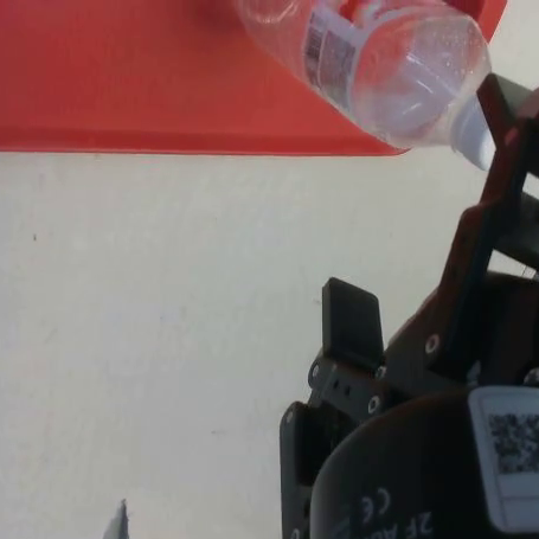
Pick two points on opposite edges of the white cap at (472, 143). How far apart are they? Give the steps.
Physical size: about 2.7 cm
Edge pixels: (460, 111), (481, 168)
Size in pixels = sqrt((481 - 460)^2 + (168 - 111)^2) = 61 px
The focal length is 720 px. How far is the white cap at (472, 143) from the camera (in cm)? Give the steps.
Distance = focal length * physical size / size in pixels = 720 * 2.7 / 61 = 31.9 cm
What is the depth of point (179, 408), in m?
0.64
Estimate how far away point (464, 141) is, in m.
0.30
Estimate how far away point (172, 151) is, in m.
0.47
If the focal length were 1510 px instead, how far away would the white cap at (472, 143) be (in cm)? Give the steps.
Distance = focal length * physical size / size in pixels = 1510 * 2.7 / 61 = 66.8 cm
